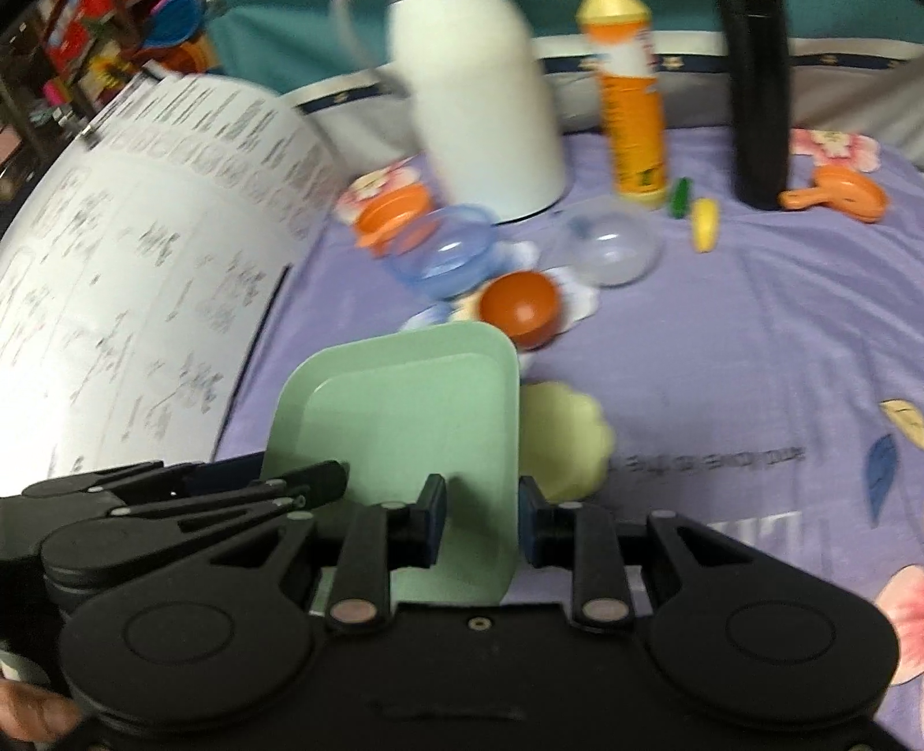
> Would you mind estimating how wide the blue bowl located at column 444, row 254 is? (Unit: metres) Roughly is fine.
0.10 metres
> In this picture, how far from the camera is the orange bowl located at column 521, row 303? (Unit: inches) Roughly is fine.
13 inches
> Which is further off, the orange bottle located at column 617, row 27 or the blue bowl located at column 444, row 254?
The blue bowl
